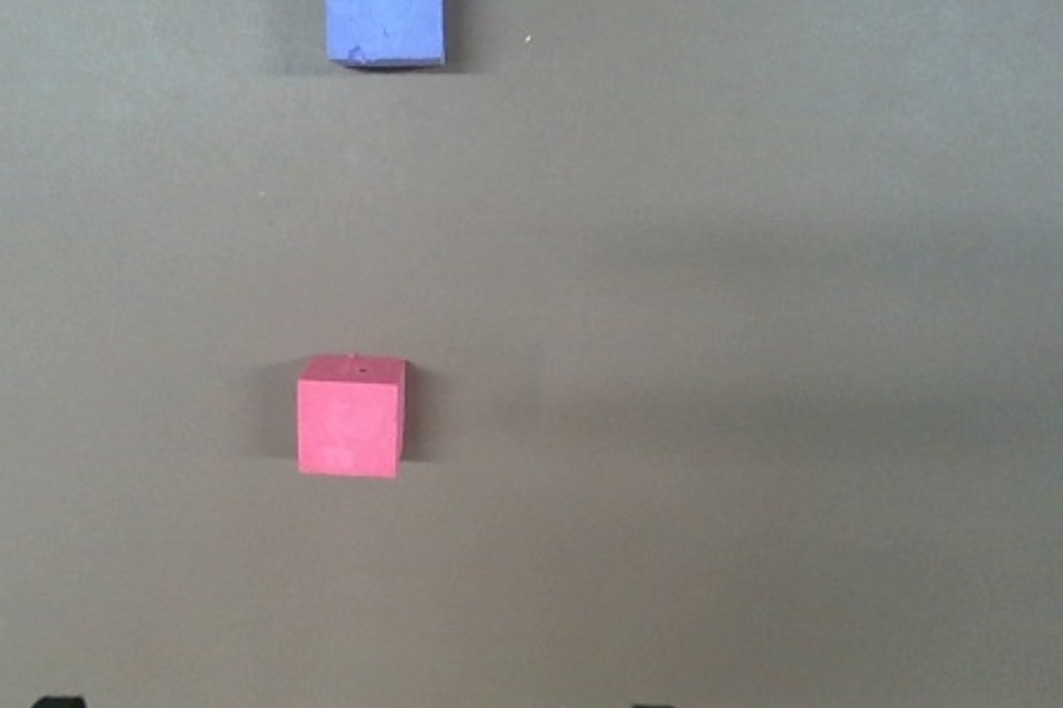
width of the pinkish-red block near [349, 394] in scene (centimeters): 6.2
